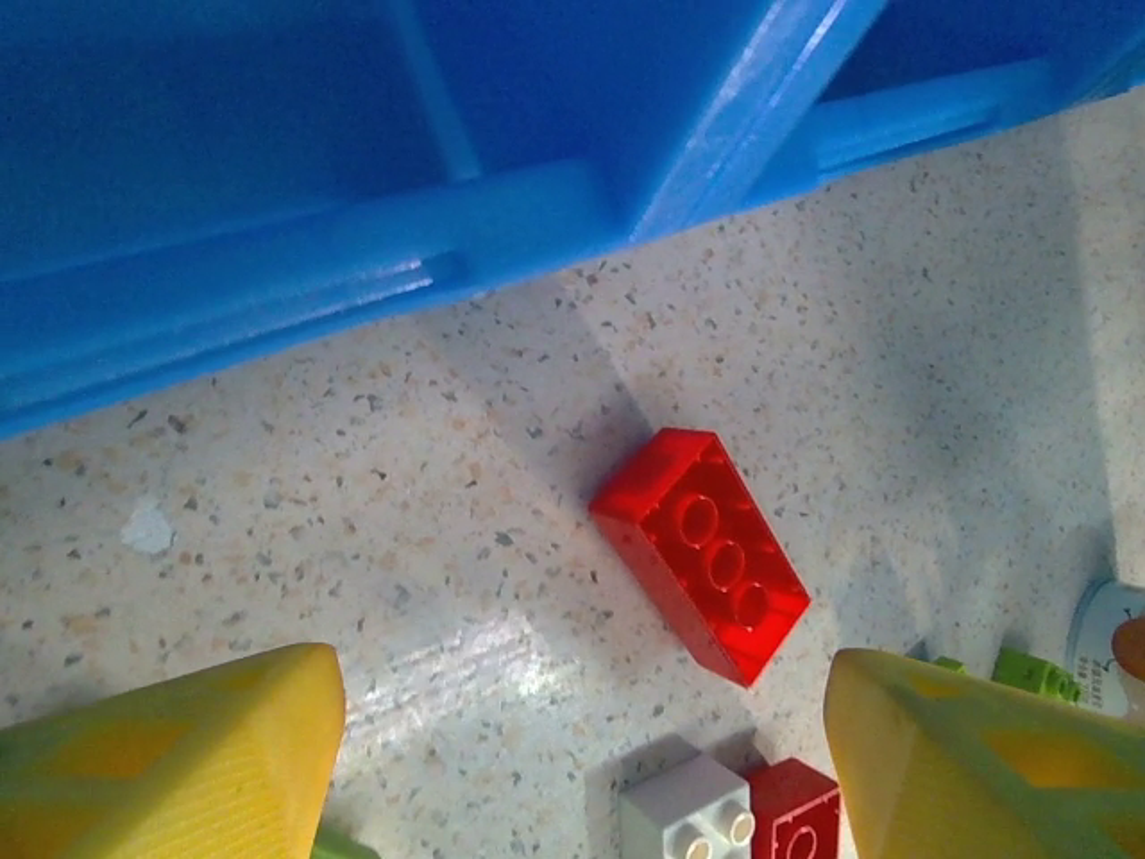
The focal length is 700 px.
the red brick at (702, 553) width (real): 3.5 cm
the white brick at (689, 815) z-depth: 18.0 cm
